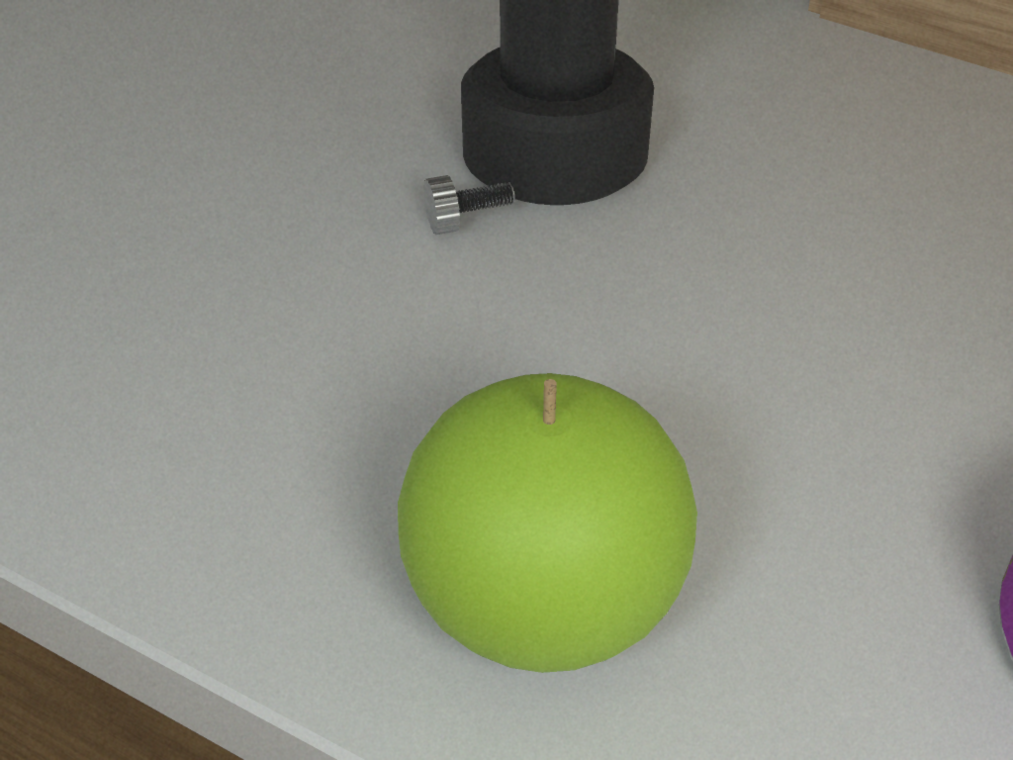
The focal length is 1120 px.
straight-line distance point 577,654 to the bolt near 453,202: 18.9 cm
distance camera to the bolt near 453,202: 37.5 cm
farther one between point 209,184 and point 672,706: Point 209,184
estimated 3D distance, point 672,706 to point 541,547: 5.9 cm
